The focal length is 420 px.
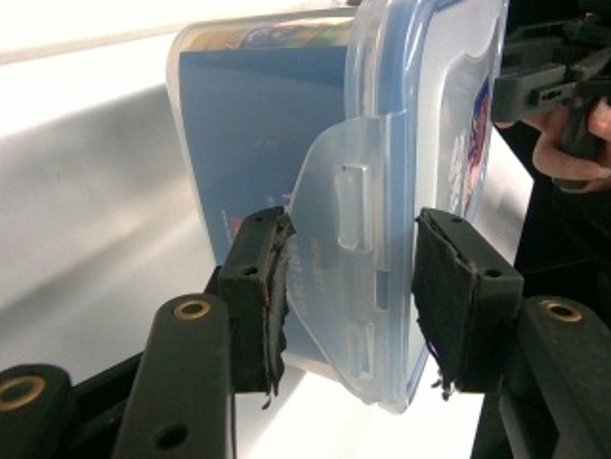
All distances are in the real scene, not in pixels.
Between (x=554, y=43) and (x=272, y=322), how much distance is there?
0.283 metres

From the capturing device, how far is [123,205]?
0.551 ft

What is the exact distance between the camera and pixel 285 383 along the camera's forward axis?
0.175m

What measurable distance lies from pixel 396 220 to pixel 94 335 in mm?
110

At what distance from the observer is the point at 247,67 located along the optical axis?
10.2 centimetres

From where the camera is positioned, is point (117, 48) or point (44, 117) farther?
point (117, 48)

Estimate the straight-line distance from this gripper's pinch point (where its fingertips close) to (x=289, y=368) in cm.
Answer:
8.6

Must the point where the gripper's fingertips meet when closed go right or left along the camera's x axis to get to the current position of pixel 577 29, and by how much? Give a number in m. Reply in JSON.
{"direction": "right", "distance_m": 0.163}

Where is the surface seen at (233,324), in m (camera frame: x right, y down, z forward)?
(-0.013, 0.018, 0.078)

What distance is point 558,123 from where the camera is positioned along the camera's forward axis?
284 millimetres

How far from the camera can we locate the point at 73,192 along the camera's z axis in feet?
0.520

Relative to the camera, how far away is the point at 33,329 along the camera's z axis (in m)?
0.131

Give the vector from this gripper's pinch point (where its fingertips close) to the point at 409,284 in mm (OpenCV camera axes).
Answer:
(14, 6, -10)

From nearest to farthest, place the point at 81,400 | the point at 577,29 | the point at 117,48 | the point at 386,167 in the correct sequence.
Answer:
1. the point at 81,400
2. the point at 386,167
3. the point at 117,48
4. the point at 577,29

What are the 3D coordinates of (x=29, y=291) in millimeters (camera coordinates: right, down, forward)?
(-90, 20, 135)

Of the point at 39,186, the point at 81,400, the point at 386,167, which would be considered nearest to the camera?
the point at 81,400

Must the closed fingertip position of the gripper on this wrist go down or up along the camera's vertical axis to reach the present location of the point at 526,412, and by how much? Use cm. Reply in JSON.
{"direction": "down", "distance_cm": 2.2}

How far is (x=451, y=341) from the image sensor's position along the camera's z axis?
3.11 inches

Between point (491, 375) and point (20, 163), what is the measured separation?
0.166 meters

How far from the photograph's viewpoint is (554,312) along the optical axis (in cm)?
6.9

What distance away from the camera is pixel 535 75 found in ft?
0.696

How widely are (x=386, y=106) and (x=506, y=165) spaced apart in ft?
1.393

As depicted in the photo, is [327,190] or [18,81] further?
[18,81]

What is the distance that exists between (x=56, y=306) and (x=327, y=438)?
0.383 ft

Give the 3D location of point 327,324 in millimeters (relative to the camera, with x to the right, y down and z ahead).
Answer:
(7, 28, 122)

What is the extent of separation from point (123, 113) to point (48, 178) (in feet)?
0.159

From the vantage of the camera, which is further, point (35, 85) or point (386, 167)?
point (35, 85)
